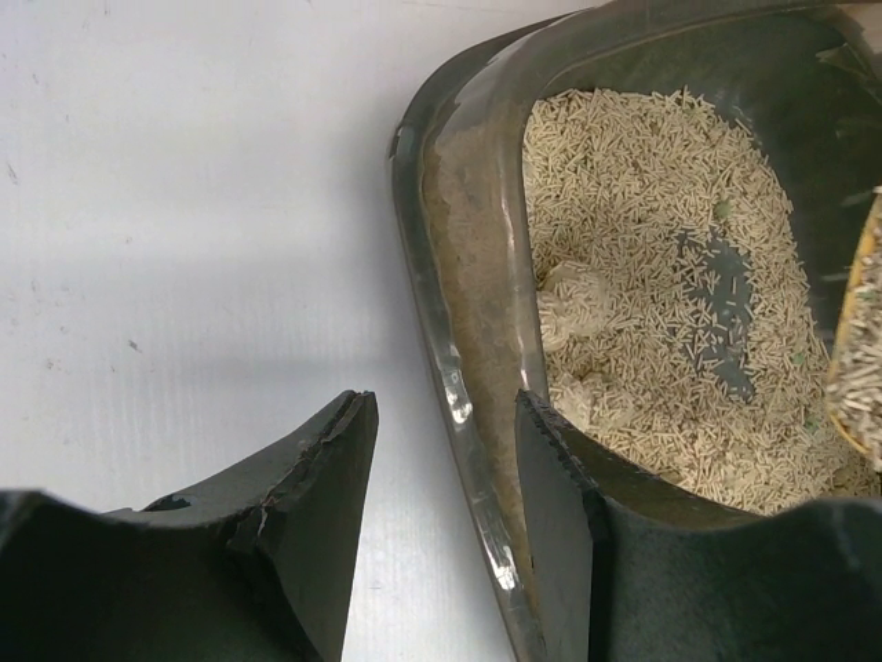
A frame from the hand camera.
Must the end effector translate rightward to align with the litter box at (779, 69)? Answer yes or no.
Yes
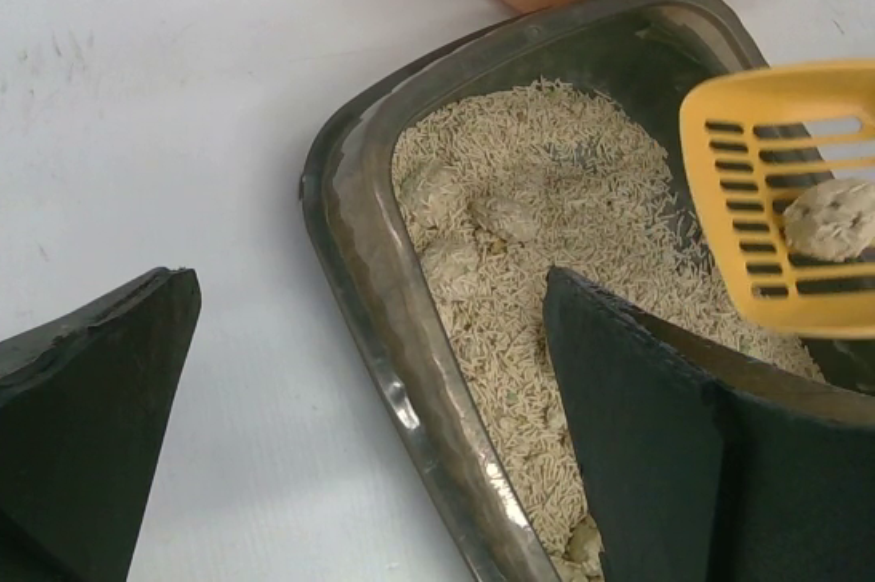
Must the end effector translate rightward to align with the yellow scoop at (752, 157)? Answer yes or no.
Yes
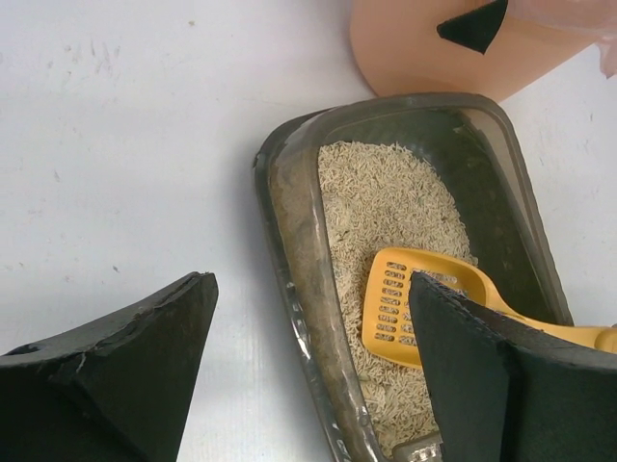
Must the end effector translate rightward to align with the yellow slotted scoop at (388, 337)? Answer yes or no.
Yes
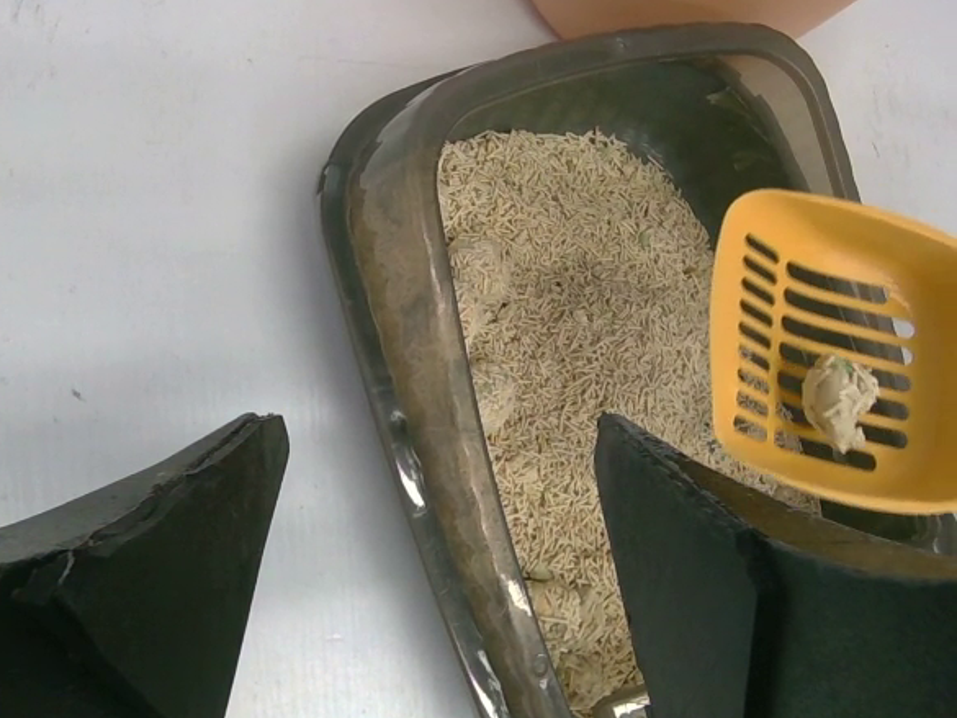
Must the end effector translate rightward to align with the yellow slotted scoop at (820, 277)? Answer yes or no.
Yes
